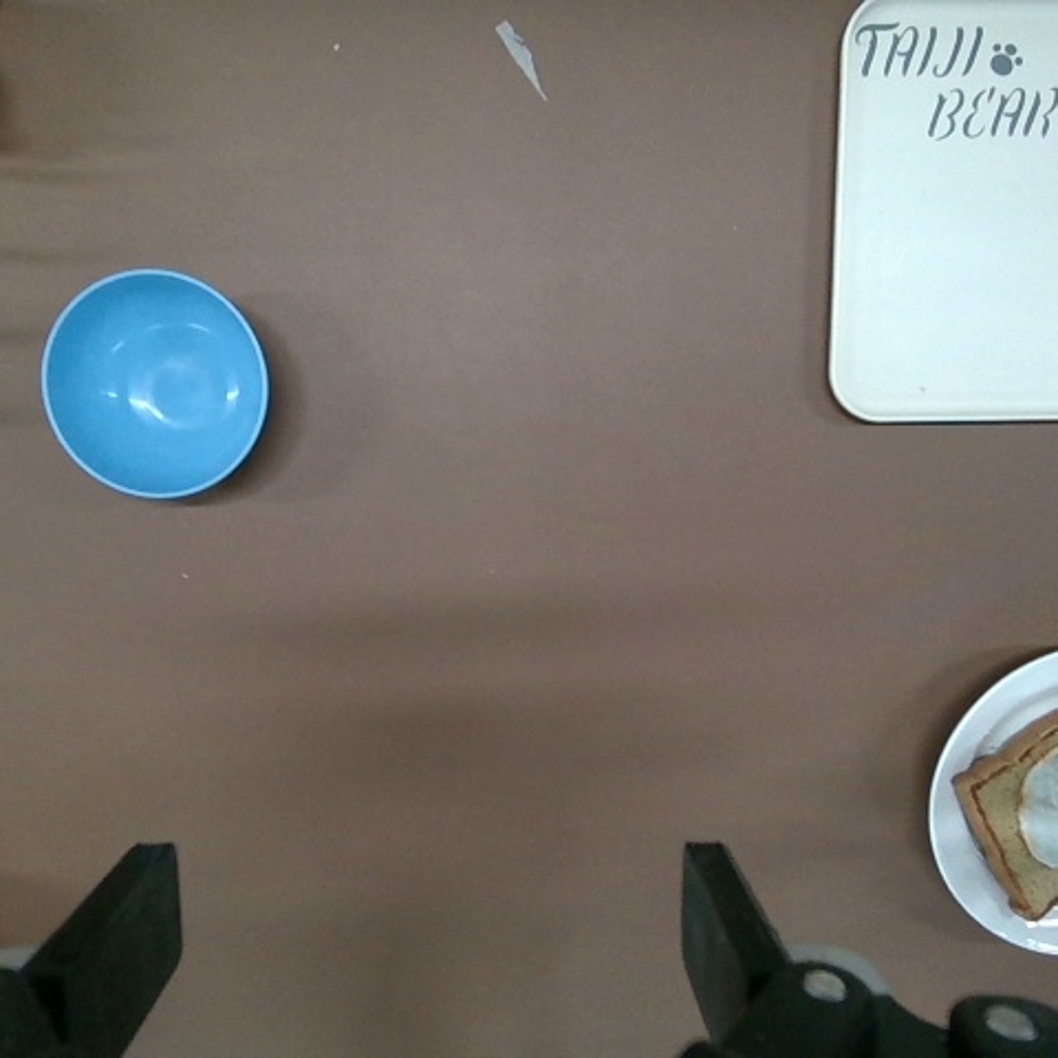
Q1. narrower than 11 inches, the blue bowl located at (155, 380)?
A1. yes

